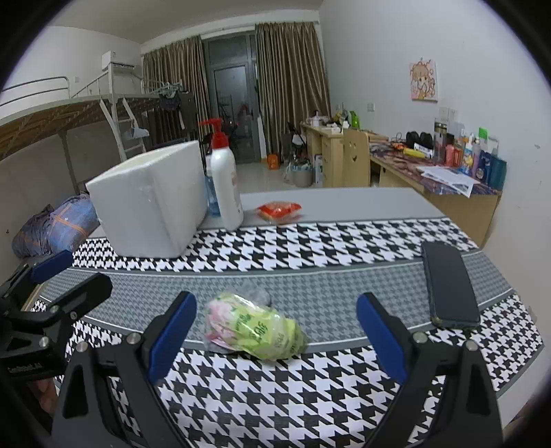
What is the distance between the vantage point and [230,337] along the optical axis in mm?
167

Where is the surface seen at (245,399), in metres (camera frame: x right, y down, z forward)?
(-0.027, 0.143, 0.141)

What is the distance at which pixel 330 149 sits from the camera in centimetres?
168.0

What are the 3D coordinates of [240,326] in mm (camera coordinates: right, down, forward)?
(-29, 74, 159)

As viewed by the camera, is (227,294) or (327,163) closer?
(227,294)

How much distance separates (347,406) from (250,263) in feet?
0.73

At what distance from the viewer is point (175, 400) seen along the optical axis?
13.4cm

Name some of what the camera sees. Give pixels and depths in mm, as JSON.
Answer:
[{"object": "houndstooth tablecloth", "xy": [327, 248], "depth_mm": 314}, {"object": "bare grey table", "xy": [344, 200], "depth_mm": 453}, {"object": "white foam box", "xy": [152, 203], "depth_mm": 262}, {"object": "red snack packet", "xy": [280, 210], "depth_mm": 379}, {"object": "red-pump lotion bottle", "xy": [226, 179], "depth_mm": 329}, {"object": "dark phone", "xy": [449, 284], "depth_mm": 200}]

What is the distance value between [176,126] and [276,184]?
2.28 m

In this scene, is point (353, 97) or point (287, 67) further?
point (287, 67)

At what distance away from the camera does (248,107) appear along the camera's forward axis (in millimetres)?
3279

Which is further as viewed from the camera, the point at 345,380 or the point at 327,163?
the point at 327,163

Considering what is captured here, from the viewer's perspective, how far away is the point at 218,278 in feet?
0.91

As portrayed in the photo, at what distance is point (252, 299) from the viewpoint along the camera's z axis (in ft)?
0.74

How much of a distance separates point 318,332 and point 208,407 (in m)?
0.13

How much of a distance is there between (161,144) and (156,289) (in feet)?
12.45

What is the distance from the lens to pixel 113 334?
0.622 ft

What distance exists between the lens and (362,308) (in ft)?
0.34
